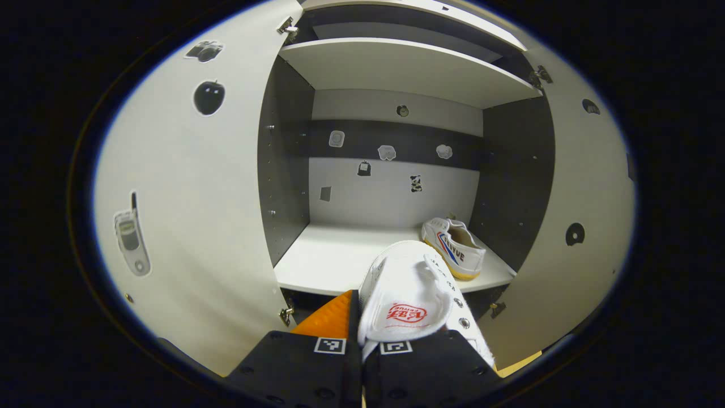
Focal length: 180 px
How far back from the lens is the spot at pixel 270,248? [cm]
The spot at pixel 270,248 sits about 27.4 cm away.
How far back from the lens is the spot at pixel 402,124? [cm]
The spot at pixel 402,124 sits about 41.7 cm away.
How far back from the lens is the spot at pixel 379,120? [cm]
The spot at pixel 379,120 sits about 41.6 cm away.
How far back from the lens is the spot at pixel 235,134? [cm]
The spot at pixel 235,134 sits about 13.9 cm away.
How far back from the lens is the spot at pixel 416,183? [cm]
The spot at pixel 416,183 sits about 47.1 cm away.
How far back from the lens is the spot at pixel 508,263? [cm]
The spot at pixel 508,263 sits about 28.6 cm away.
